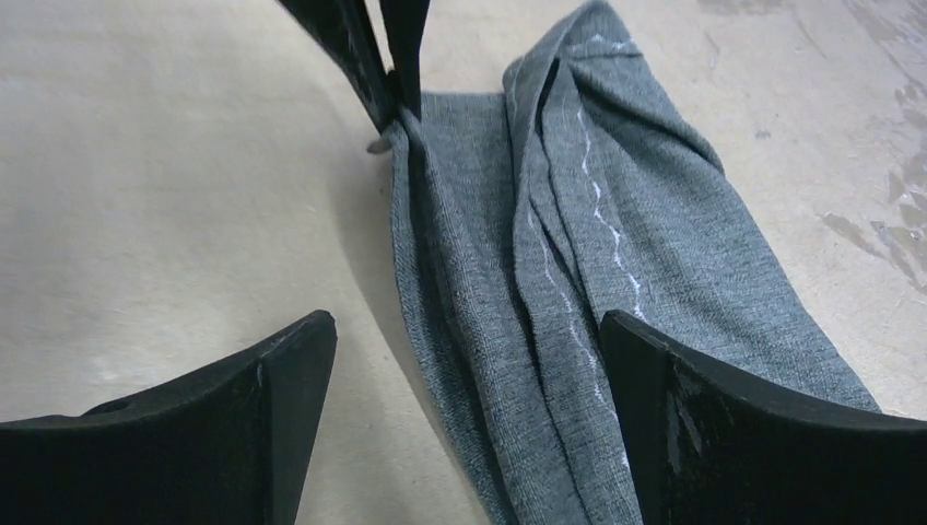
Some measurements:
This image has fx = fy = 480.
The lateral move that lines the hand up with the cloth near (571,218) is 4.1 centimetres right.
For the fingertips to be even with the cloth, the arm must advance 5.3 centimetres.
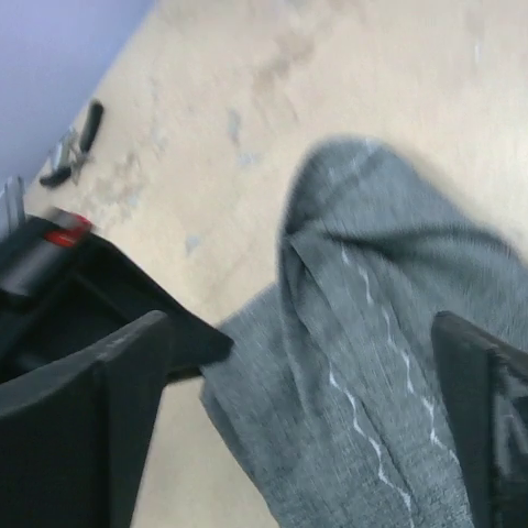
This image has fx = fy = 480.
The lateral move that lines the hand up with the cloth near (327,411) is 1.1 centimetres right.
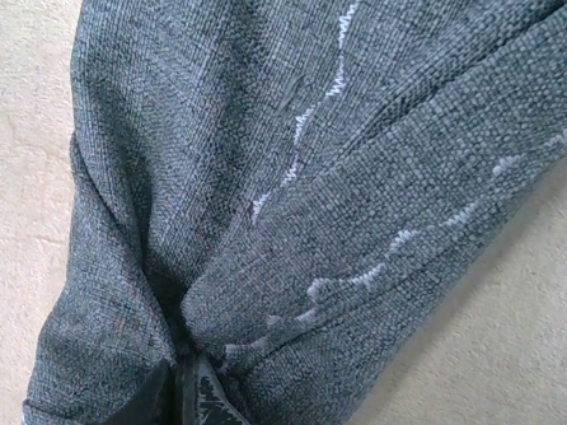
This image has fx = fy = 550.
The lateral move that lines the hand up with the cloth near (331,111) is 3.4 centimetres right.
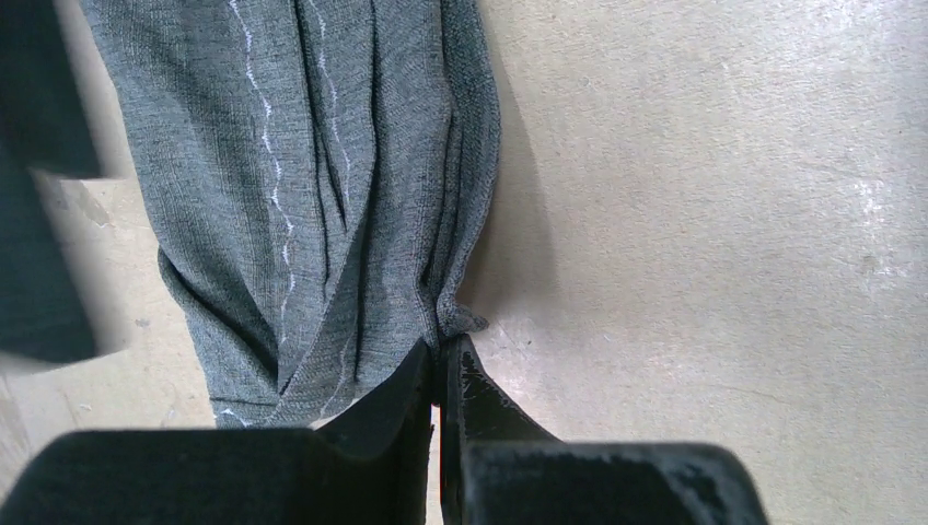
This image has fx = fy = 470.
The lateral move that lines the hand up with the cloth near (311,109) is 4.9 centimetres left.
